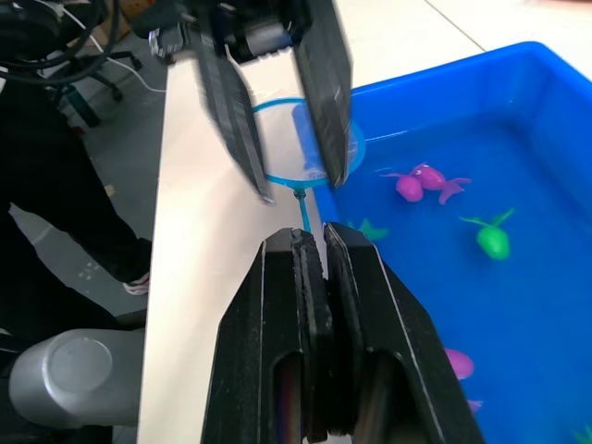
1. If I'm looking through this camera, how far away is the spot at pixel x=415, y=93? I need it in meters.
0.260 meters.
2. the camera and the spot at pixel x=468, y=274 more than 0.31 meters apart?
No.
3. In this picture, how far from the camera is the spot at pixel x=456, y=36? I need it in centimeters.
42.5 centimeters.
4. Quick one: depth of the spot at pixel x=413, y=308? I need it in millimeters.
65 millimeters.
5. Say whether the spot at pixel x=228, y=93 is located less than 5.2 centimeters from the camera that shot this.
No.
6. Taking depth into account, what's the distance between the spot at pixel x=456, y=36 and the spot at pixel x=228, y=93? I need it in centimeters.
40.6 centimeters.
